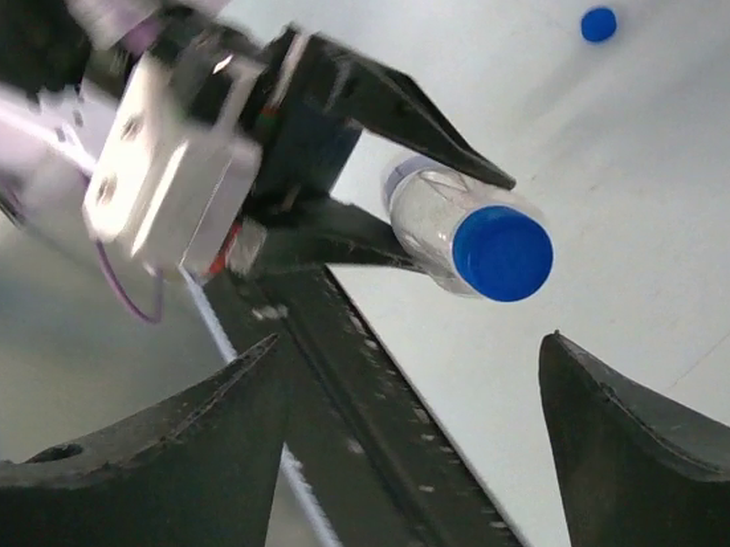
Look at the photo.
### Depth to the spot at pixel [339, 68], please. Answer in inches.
7.5 inches

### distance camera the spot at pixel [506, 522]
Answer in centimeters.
41.1 centimeters

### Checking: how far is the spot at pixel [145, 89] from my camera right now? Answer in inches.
6.0 inches

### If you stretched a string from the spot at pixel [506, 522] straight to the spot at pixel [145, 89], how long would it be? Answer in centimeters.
38.2 centimeters

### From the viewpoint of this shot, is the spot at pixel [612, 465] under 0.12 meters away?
Yes

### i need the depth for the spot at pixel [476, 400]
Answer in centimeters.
44.6 centimeters

